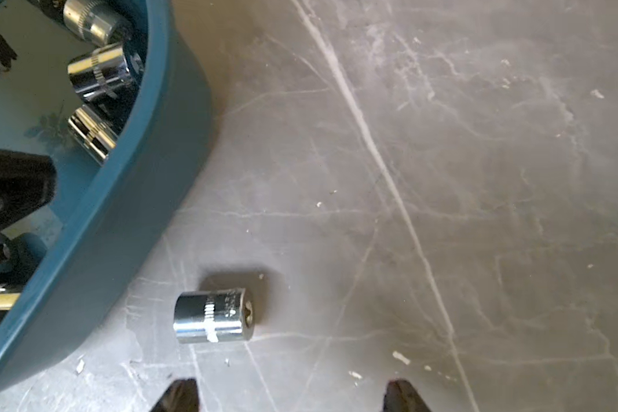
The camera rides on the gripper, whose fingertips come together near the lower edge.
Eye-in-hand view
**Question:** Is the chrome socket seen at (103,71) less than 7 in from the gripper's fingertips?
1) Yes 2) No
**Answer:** 1

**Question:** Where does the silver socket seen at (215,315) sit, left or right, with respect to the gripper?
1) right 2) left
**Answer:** 2

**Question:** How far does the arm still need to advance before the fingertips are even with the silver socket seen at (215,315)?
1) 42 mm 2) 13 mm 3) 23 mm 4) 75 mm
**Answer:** 1

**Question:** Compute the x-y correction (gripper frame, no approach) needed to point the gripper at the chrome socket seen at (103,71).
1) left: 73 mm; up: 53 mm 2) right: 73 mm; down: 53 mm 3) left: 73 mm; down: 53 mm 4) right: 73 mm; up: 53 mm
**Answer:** 1

